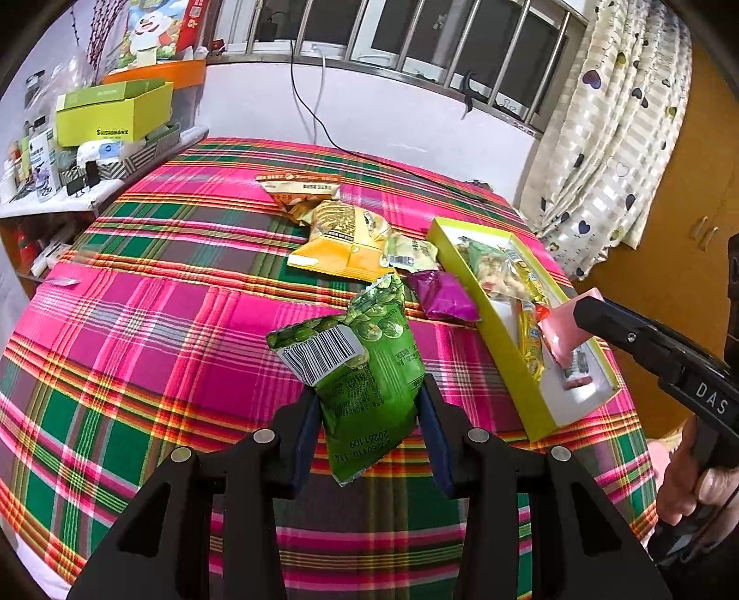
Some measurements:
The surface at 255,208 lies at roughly 32.0 centimeters from the camera.
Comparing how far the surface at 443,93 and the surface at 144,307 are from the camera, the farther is the surface at 443,93.
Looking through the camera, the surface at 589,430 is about 21.0 centimeters away.
